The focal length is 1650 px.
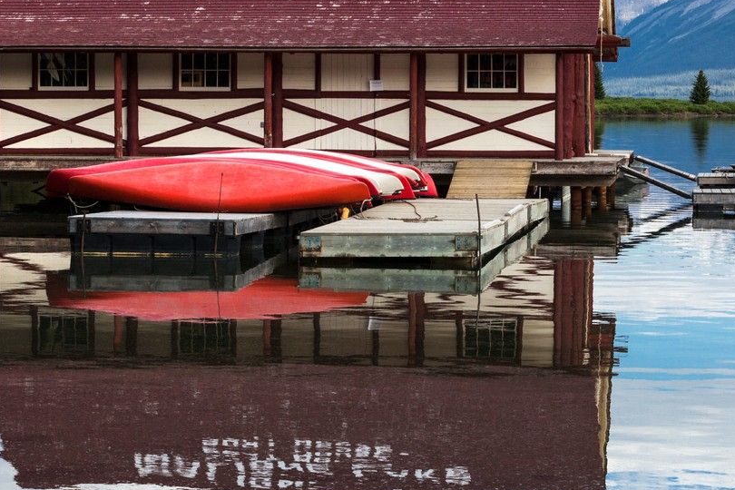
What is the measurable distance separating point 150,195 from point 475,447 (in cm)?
1326

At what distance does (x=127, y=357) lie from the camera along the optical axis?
38.4 ft

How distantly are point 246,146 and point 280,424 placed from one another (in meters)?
20.2

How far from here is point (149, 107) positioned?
29524mm

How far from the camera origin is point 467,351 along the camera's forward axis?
11934mm

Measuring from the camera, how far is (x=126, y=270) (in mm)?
17952

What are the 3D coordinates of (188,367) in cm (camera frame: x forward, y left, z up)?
(1118, 122, -83)

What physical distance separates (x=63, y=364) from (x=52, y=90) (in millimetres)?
18980

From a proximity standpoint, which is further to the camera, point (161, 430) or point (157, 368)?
point (157, 368)

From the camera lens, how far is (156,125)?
96.7ft

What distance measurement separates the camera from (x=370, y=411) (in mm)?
9672

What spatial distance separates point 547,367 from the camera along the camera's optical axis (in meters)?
11.2

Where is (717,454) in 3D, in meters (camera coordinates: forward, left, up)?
(8.67, -1.83, -1.10)

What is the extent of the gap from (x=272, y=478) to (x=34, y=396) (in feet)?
8.48

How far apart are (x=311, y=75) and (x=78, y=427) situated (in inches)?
808

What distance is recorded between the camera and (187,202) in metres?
21.2

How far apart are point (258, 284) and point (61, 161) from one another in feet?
41.7

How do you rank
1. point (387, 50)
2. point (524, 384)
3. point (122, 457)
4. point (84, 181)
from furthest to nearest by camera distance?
1. point (387, 50)
2. point (84, 181)
3. point (524, 384)
4. point (122, 457)

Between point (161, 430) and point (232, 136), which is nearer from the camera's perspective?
point (161, 430)

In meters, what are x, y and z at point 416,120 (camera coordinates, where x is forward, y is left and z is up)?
(28.66, -0.86, 2.17)

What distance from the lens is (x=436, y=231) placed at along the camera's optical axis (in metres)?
18.1

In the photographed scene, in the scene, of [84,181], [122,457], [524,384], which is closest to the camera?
[122,457]

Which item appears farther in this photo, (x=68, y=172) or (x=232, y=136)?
(x=232, y=136)
